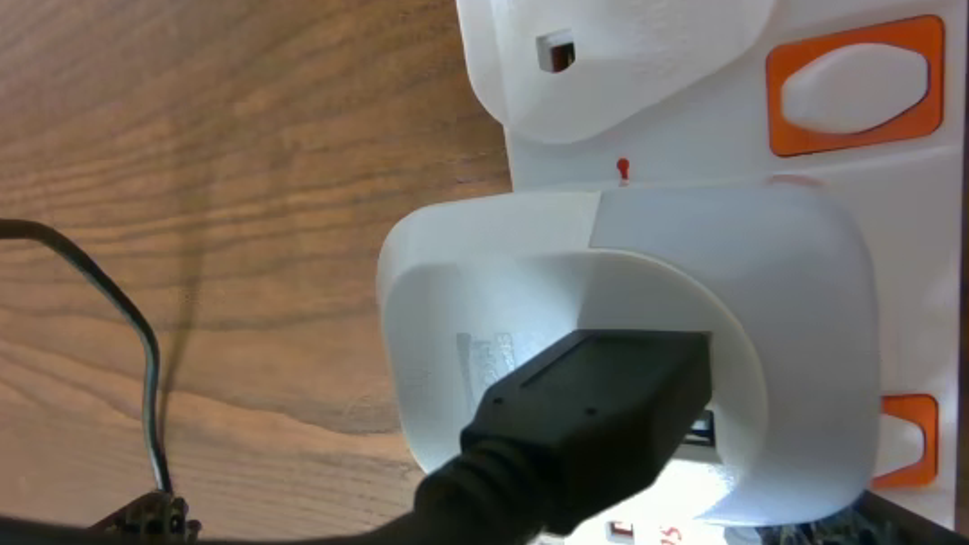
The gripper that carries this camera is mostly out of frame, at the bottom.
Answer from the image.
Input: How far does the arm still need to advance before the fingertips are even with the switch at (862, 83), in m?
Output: 0.013 m
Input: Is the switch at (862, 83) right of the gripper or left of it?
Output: Right
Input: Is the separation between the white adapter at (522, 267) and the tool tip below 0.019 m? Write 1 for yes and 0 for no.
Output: 0
